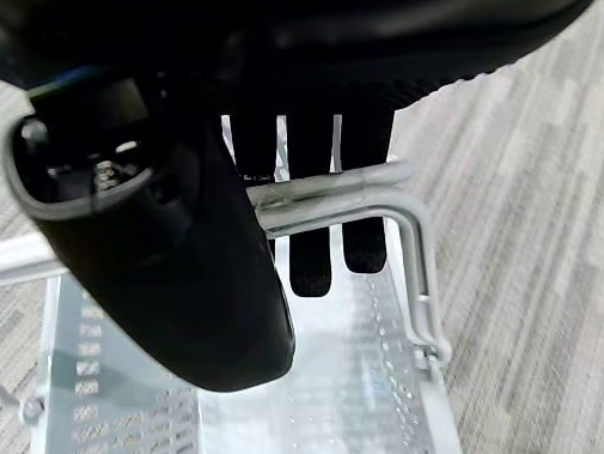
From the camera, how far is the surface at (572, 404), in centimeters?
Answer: 53.3
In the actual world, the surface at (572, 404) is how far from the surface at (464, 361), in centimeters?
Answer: 14.4
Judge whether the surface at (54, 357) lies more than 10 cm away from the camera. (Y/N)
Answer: Y
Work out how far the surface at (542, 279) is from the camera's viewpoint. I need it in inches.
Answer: 24.6
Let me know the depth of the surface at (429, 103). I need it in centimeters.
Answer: 87.1
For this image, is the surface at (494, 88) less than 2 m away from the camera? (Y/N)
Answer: Y
